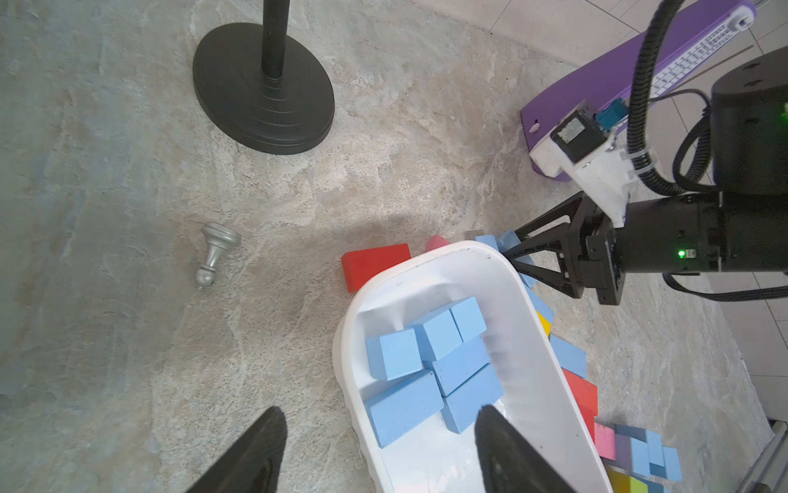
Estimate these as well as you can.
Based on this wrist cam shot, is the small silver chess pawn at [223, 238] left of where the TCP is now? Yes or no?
Yes.
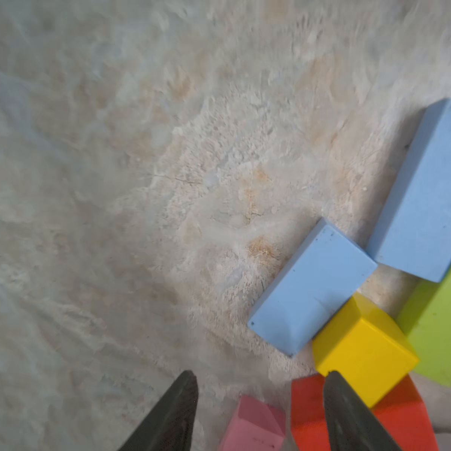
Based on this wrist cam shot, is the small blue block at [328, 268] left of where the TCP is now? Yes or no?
No.
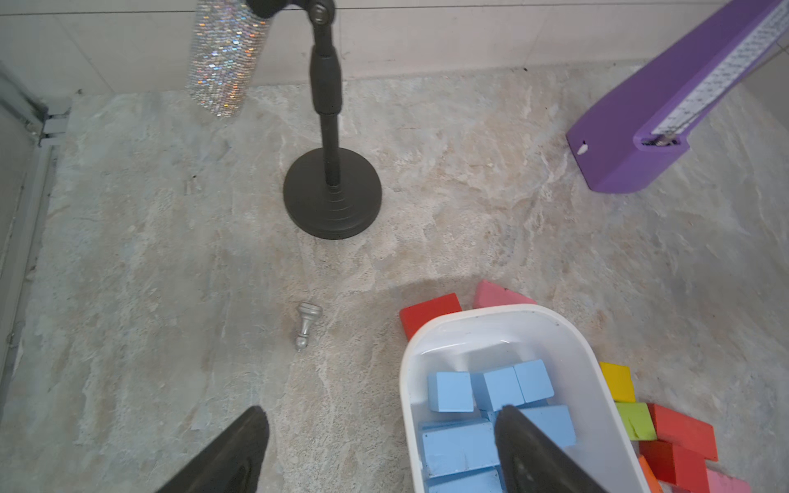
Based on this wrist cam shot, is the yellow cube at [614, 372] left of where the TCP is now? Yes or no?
No.
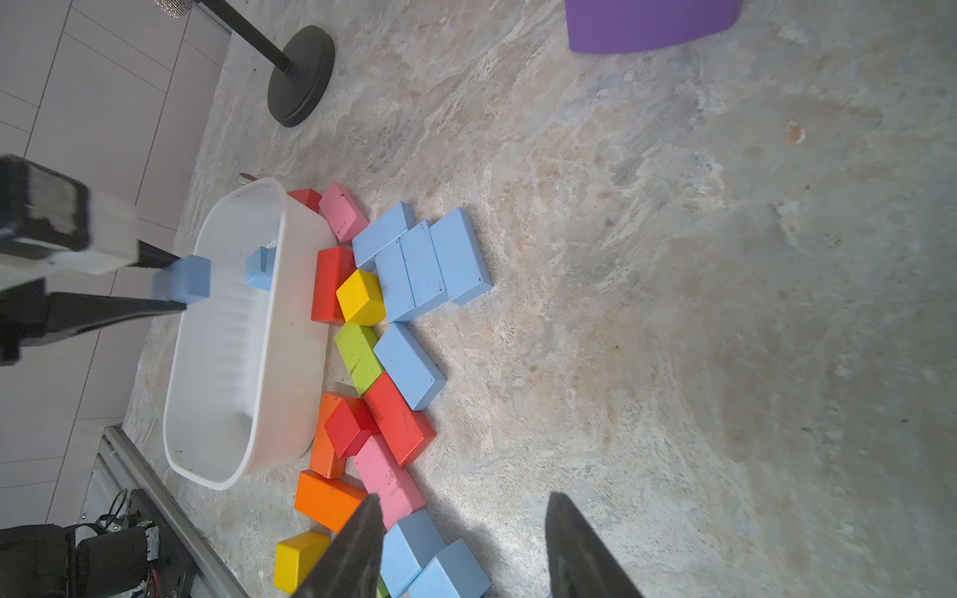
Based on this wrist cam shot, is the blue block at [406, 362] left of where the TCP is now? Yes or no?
Yes.
